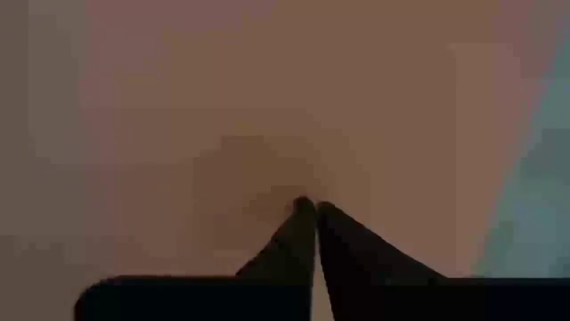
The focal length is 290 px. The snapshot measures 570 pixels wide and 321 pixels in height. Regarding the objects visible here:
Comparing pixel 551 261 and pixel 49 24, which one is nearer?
pixel 49 24

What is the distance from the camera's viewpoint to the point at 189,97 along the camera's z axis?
4.01 inches

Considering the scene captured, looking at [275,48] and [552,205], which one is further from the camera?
[552,205]

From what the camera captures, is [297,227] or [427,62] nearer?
[297,227]

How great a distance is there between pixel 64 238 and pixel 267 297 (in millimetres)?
111

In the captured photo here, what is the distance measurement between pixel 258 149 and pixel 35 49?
78 millimetres

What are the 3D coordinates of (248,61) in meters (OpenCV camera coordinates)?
(-0.014, -0.036, 0.102)

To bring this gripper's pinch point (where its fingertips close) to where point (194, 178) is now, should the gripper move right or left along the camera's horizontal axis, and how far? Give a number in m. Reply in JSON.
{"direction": "left", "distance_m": 0.046}

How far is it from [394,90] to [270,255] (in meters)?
0.084

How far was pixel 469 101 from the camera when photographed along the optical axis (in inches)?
4.78

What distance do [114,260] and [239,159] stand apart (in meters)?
0.064

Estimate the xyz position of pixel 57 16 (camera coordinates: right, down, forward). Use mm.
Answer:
(-72, -46, 89)

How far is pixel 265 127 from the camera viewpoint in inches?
4.31

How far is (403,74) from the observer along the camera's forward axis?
0.113 meters

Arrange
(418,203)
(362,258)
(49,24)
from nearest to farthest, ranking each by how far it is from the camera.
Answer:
1. (362,258)
2. (49,24)
3. (418,203)

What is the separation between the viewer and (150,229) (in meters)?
0.112

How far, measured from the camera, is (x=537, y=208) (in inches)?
5.67

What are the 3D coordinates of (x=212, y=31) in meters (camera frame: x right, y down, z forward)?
(-0.025, -0.045, 0.097)

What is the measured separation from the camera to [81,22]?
0.090 meters

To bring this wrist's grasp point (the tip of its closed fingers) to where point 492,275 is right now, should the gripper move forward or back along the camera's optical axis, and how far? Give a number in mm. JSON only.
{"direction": "forward", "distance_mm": 41}

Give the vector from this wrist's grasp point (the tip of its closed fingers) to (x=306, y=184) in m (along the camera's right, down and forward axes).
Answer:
(-0.002, -0.011, 0.009)

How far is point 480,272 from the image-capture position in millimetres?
149

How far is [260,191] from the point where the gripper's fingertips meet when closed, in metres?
0.023

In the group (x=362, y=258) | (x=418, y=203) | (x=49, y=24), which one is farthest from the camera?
(x=418, y=203)

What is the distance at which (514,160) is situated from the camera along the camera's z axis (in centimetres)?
13.4

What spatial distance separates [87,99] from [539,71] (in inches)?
7.05
